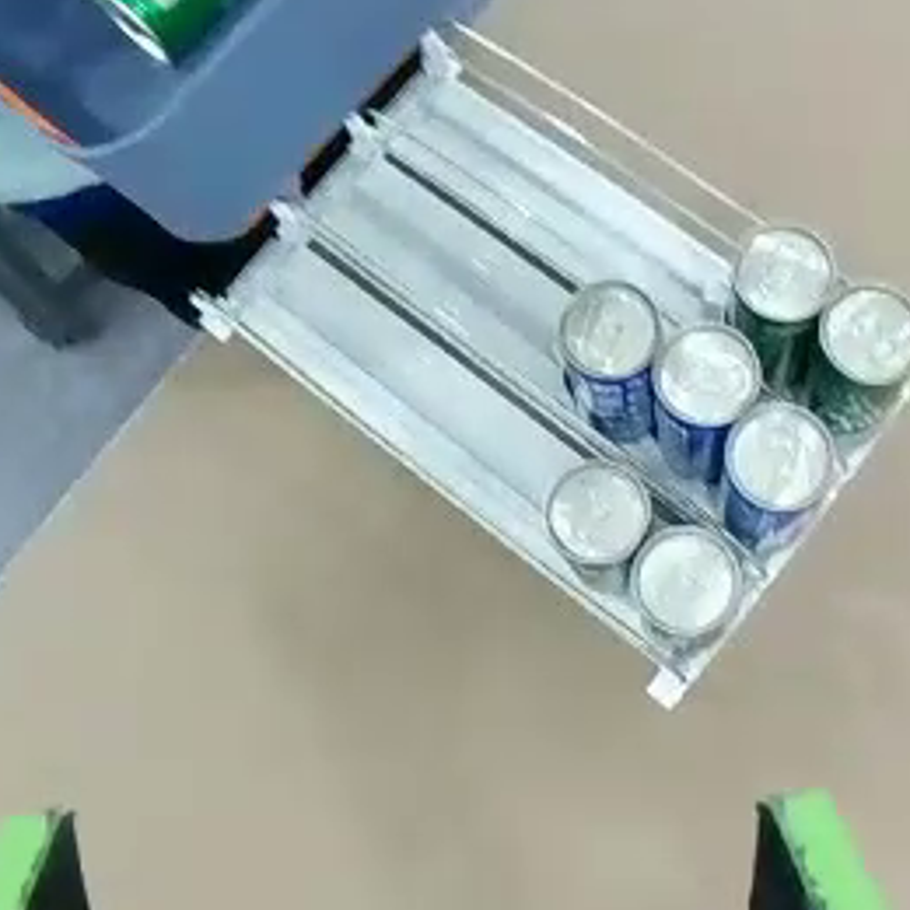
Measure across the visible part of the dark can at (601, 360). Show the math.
Actual size ~ 4.4 cm
Edges: (562, 357), (653, 365)
Size in the image = sqrt((653 - 562)**2 + (365 - 357)**2) = 91 px
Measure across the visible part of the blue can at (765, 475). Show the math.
Actual size ~ 5.0 cm
Edges: (724, 473), (829, 480)
Size in the image = sqrt((829 - 724)**2 + (480 - 473)**2) = 105 px
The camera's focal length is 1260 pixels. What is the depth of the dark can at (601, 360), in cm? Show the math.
Depth = focal length * actual size / size in the image = 1260 * 4.4 / 91 = 60.9 cm
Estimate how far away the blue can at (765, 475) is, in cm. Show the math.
Depth = focal length * actual size / size in the image = 1260 * 5.0 / 105 = 60.0 cm
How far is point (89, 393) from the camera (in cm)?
180.4
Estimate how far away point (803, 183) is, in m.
0.753
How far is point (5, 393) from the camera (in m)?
1.834
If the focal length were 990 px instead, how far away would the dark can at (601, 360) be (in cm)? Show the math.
Depth = focal length * actual size / size in the image = 990 * 4.4 / 91 = 47.9 cm
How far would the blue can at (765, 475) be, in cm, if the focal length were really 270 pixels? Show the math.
Depth = focal length * actual size / size in the image = 270 * 5.0 / 105 = 12.9 cm
